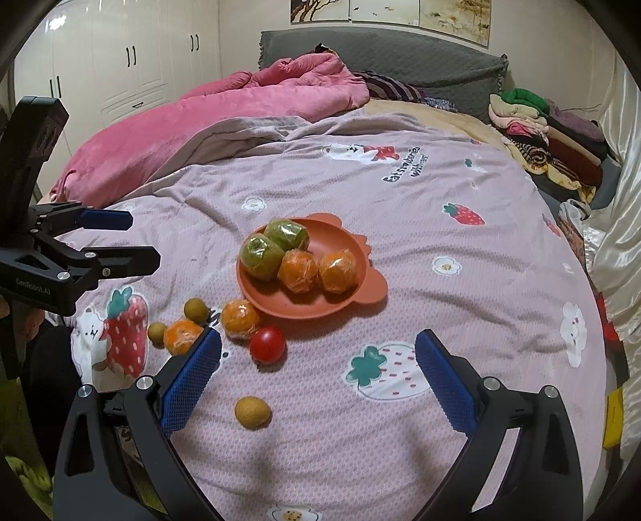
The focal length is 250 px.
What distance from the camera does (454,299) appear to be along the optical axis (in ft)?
0.72

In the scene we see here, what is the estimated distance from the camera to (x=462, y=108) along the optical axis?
132.3 cm

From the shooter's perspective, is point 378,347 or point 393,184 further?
point 393,184

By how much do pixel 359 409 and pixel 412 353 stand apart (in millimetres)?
67

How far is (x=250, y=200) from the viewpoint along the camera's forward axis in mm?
345

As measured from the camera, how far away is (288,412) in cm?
16.2

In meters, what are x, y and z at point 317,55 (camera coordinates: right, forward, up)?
(-0.003, 1.148, 1.328)

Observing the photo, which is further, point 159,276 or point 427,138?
point 427,138

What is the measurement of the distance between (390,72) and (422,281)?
1942 millimetres

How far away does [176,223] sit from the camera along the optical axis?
325 millimetres

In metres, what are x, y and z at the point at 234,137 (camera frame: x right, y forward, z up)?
(-0.176, 0.450, 0.268)

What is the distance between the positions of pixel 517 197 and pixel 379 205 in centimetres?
37.6

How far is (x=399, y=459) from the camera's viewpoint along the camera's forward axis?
0.420 feet

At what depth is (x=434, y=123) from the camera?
85.2 centimetres

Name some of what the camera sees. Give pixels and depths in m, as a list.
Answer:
- bed [441, 200]: 0.359 m
- orange plate [361, 295]: 0.213 m
- red tomato [267, 345]: 0.188 m

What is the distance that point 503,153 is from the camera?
633mm

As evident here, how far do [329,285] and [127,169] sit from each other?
455mm

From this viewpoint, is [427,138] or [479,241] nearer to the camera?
[479,241]
